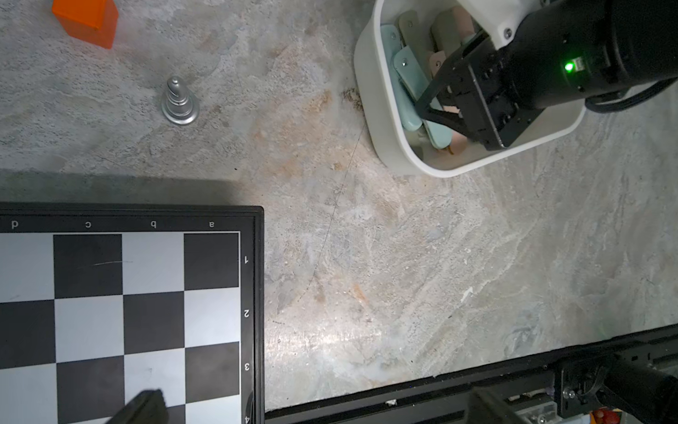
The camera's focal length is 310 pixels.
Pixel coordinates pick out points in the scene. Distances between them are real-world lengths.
[request] How far is point <377, 28> to point <378, 87>? A rough figure will do. Answer in a sentence.
[reply] The direct distance between point <377, 28> and point <378, 87> works out to 41 mm.
[request] How far is point <346, 21> to point <152, 144>? A rough figure will do. Answer in a sentence.
[reply] The direct distance between point <346, 21> and point <152, 144> works out to 211 mm.
[request] How far is point <353, 163> to point <412, 23>? A rough figure will do. Answer in a sentence.
[reply] The direct distance between point <353, 163> and point <412, 23> works out to 138 mm.
[request] Tell me the distance from the viewpoint to point <378, 87>. A rough figure will do. Answer in a sentence.
[reply] The range from the camera to point <378, 87> is 271 mm.
[request] Range to point <152, 144>? A rough figure will do. Answer in a sentence.
[reply] Point <152, 144> lies at roughly 241 mm from the camera.
[request] From the camera, how far is point <412, 23>? A rough figure will do. Answer in a sentence.
[reply] Point <412, 23> appears at a camera distance of 317 mm.
